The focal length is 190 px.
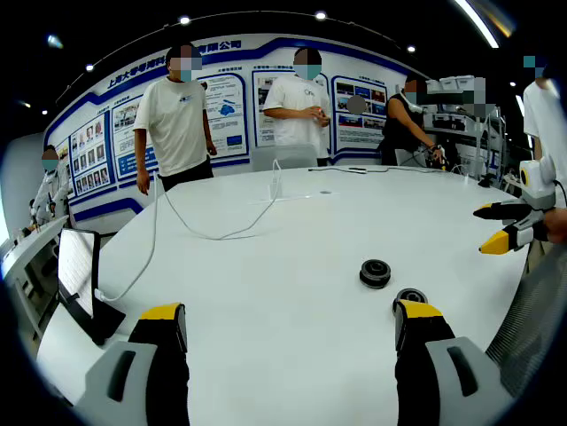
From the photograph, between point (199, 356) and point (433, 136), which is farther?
point (433, 136)

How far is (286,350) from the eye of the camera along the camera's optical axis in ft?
0.492

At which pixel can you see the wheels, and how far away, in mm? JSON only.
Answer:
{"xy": [374, 272], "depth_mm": 218}

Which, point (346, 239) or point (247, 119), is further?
point (247, 119)

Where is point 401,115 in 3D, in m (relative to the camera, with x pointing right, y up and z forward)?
(0.931, 0.850, 1.189)

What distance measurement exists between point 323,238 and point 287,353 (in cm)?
23.1

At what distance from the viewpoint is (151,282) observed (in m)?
0.233

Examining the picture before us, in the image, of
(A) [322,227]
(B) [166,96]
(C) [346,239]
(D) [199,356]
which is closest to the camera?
(D) [199,356]

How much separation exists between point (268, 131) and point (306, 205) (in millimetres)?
1824

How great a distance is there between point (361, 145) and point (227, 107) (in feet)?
5.931

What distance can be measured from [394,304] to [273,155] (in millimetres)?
1105

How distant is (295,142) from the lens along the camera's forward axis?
1252 millimetres

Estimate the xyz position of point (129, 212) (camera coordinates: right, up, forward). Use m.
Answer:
(-2.224, 0.081, 1.917)

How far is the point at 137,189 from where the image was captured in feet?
6.060

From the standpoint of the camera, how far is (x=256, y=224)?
418mm

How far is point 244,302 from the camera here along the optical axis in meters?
0.212

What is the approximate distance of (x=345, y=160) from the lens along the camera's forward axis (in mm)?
2394

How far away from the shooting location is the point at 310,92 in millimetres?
1140
